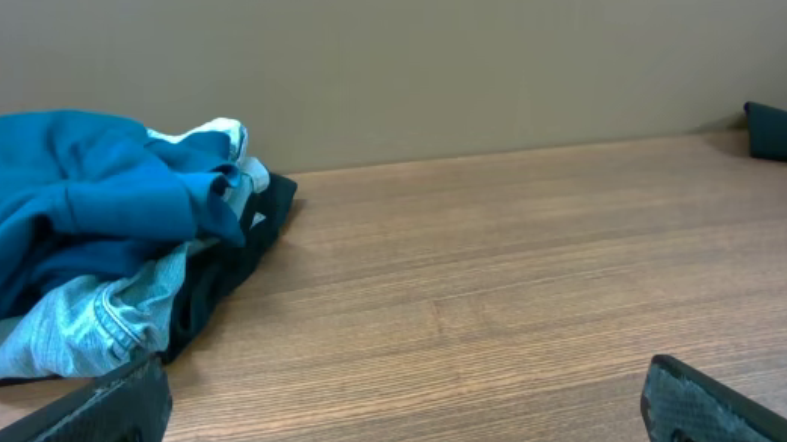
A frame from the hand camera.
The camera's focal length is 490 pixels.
From the camera's view, compared with the black garment at pixel (219, 267), is the blue garment at pixel (68, 189) right or left?
left
In the image, to move the blue garment at pixel (68, 189) to the black garment at pixel (219, 267), is the direction down or up?
down
Would the fingertips move past the black garment at pixel (219, 267) with the gripper advancing 16cm?
no
